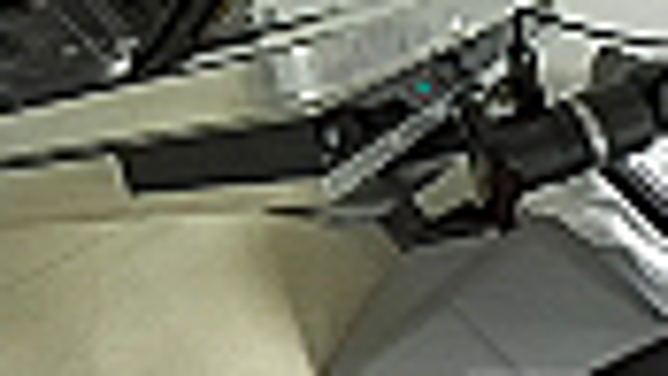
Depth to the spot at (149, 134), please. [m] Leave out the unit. 0.421
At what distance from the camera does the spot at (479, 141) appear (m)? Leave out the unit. 0.574
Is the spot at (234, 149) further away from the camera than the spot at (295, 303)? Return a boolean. False
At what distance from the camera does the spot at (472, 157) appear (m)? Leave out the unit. 0.581
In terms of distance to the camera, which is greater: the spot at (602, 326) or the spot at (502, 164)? spot at (602, 326)
